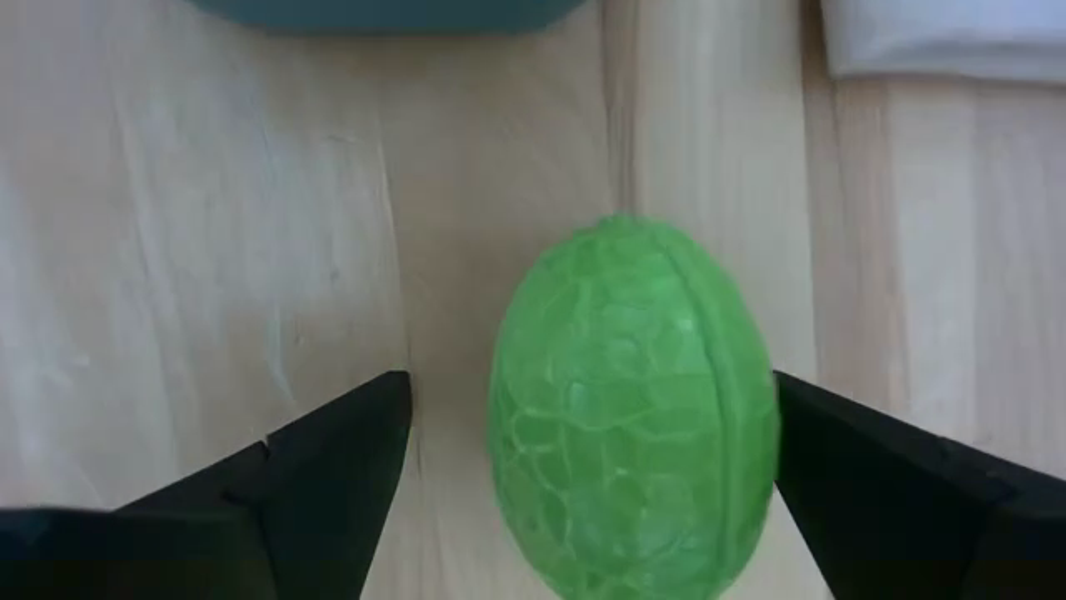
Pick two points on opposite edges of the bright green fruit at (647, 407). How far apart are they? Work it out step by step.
True size ≈ 4.7 cm
Opposite edges: (488, 407), (778, 407)
Size in pixels = 778 − 488 = 290 px
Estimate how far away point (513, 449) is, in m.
0.084
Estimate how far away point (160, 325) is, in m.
0.101
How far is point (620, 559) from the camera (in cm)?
7.9
